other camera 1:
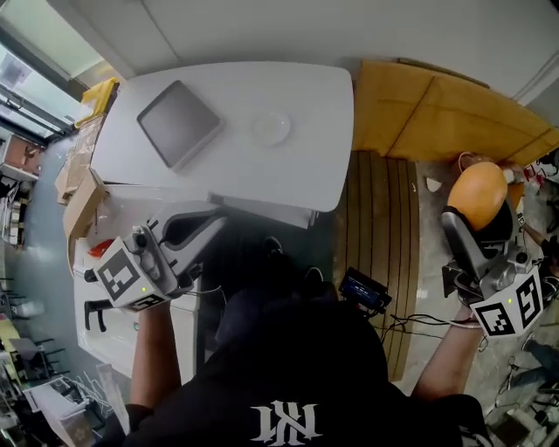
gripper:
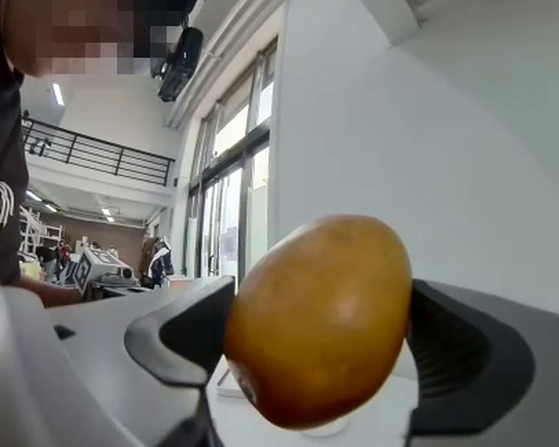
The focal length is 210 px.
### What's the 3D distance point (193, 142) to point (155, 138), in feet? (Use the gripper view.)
The actual distance between point (193, 142) and point (155, 138) is close to 4.6 feet.

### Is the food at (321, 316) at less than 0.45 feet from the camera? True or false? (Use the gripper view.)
True.

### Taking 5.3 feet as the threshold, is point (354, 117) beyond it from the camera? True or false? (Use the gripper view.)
False.

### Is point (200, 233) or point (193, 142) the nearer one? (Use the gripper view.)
Between point (200, 233) and point (193, 142), the one that comes first in depth is point (200, 233).

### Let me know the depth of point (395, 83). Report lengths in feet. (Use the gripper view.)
Looking through the camera, point (395, 83) is about 2.4 feet away.

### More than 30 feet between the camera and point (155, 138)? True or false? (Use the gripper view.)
False.

